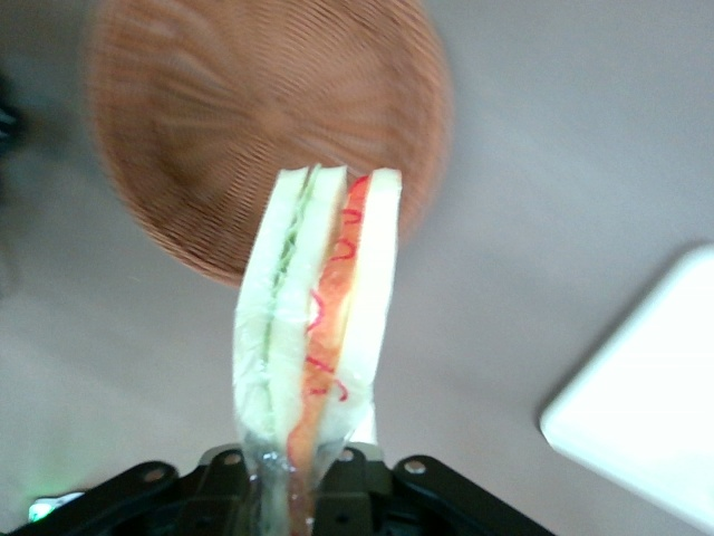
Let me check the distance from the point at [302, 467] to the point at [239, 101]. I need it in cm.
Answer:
About 34.6 cm apart.
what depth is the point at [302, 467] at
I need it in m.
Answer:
Roughly 0.114 m from the viewpoint.
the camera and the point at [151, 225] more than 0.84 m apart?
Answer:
No.
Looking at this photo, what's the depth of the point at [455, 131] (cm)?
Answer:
It's roughly 38.7 cm from the lens.
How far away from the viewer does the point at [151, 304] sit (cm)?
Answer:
The point at [151, 304] sits about 47.8 cm away.
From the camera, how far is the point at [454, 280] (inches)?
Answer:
The camera is 17.3 in from the point at [454, 280].
